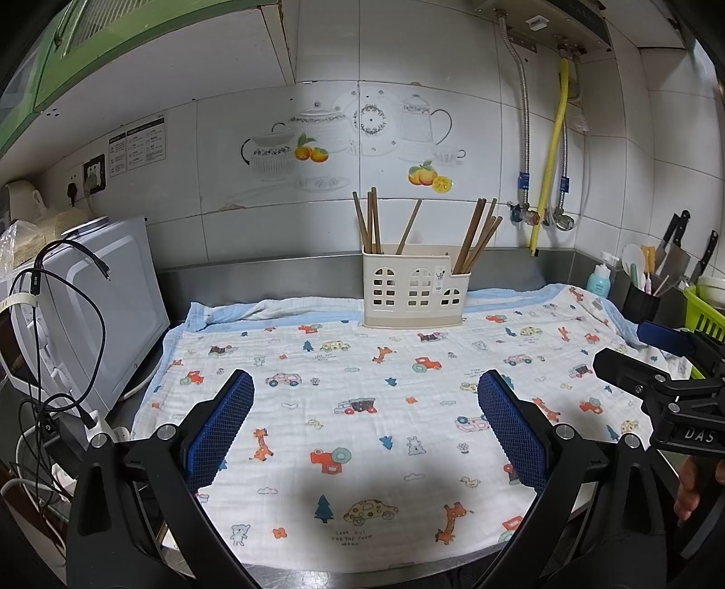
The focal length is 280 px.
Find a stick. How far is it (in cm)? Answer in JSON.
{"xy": [479, 203], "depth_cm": 39.7}
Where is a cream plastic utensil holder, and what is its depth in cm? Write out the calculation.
Position in the image: (411, 291)
Edges: (364, 286), (467, 286)
Apparent size = 467 − 364 = 103 px
Actual size ≈ 19.0 cm
Distance = focal length × actual size ÷ apparent size = 280 × 19.0 ÷ 103 = 51.7 cm
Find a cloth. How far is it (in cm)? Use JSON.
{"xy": [366, 456], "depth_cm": 27.2}
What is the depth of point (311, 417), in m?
0.324
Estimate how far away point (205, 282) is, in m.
0.521
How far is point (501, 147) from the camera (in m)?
0.529
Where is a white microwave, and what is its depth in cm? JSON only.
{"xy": [129, 301], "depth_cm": 34.9}
